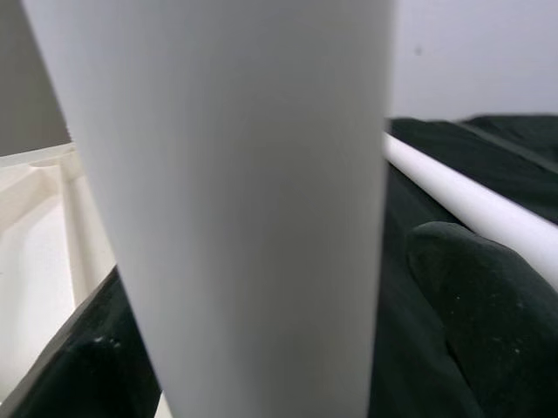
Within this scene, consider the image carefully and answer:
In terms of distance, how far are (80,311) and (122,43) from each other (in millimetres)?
52

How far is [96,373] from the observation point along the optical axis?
60 millimetres

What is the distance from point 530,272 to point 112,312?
0.246 ft

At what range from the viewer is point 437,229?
0.09m

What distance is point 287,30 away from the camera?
0.160 feet

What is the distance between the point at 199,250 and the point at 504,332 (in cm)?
5.4

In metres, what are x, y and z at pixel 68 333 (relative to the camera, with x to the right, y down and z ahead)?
(-0.038, 0.023, 0.063)

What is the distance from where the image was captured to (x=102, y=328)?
60 mm

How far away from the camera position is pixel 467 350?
68 millimetres

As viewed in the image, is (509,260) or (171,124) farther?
(509,260)

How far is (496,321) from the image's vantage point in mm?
63

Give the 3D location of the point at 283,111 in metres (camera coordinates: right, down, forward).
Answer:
(0.000, -0.013, 0.050)

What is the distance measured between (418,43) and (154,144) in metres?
0.56

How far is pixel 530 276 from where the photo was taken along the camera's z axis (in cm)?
6.2

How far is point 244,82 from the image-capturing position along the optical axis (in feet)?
0.15

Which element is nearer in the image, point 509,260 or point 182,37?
point 182,37

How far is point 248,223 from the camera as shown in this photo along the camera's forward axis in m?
0.05

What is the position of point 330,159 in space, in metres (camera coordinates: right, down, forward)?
(0.009, -0.008, 0.061)

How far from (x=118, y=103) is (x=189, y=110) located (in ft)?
0.04
